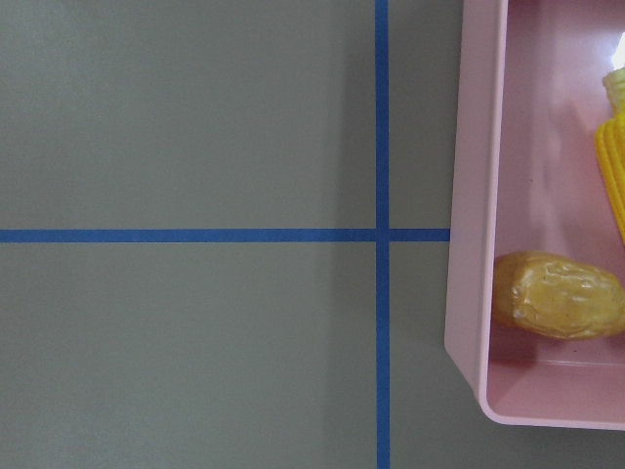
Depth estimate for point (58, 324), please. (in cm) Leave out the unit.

35.3

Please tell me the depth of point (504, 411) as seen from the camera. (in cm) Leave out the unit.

25.3

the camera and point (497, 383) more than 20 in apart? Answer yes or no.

no

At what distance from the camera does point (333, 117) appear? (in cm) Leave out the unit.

35.0

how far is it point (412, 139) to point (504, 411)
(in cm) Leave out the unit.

20.0

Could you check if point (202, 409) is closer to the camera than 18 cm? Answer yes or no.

no

